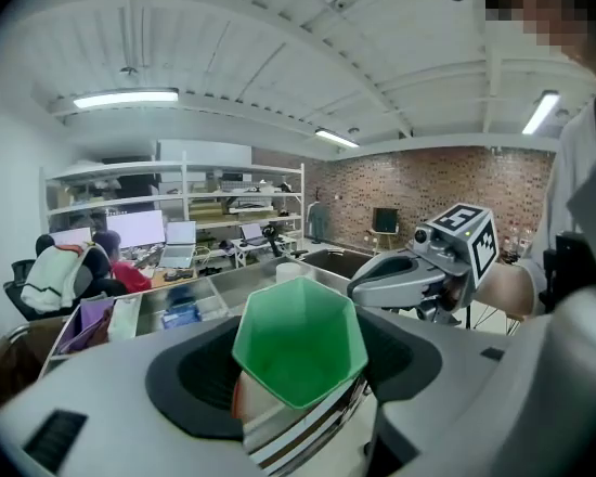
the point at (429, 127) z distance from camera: 2.27 metres.
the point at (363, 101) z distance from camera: 1.90 metres.
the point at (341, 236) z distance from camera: 4.35 metres.
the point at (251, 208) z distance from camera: 2.32 metres.
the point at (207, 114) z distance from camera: 2.06 metres.
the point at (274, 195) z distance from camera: 2.51 metres.
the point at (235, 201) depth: 2.40 metres.
